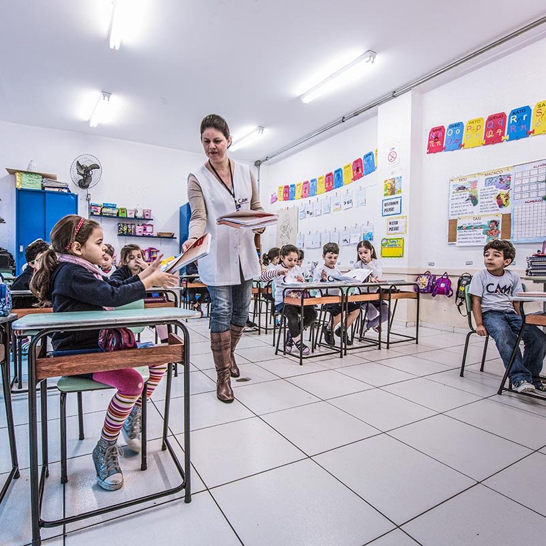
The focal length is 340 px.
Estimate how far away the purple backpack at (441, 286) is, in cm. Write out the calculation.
Edge pixels: (445, 272), (445, 296)
Real size ≈ 27.6 cm
Apparent size = 296 − 272 = 24 px
Distance from the camera = focal length × real size ÷ apparent size = 340 × 27.6 ÷ 24 = 391.0 cm
